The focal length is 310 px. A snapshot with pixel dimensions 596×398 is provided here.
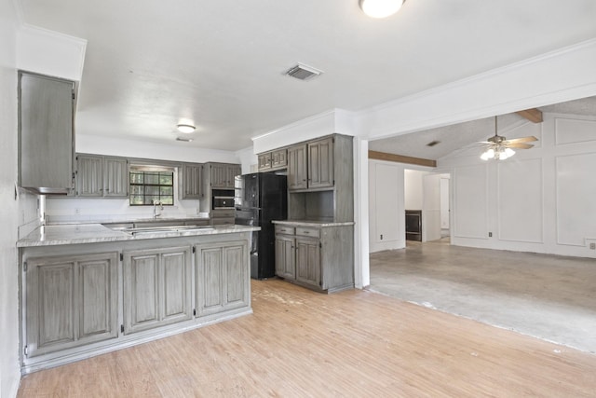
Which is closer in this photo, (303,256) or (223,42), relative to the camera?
(223,42)

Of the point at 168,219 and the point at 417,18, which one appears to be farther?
the point at 168,219

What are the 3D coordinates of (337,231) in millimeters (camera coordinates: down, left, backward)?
(467, -567, -4430)

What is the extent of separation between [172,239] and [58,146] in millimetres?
1183

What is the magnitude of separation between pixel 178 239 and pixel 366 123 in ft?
9.87

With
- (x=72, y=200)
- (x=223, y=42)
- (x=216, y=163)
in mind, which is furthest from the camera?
(x=216, y=163)

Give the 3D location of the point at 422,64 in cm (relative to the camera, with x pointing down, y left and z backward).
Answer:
(-130, -120, -299)

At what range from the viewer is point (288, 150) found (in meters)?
5.27

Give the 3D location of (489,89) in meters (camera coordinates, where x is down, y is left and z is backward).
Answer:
(-1.12, -1.96, -3.17)

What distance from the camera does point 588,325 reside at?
121 inches

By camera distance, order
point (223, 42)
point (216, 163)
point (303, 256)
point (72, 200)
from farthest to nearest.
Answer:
point (216, 163) → point (72, 200) → point (303, 256) → point (223, 42)

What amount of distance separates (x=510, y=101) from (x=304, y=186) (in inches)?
112

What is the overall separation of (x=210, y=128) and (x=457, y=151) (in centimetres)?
699

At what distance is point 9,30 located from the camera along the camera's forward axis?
6.40ft

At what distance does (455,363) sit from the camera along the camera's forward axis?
2377 mm

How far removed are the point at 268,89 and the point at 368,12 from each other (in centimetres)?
177

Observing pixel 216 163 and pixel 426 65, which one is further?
pixel 216 163

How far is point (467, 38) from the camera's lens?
2.52m

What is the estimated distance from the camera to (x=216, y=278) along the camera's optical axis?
3232 millimetres

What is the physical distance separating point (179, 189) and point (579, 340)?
696cm

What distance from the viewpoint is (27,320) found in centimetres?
228

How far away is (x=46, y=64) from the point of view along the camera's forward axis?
96.3 inches

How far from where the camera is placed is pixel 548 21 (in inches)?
90.5
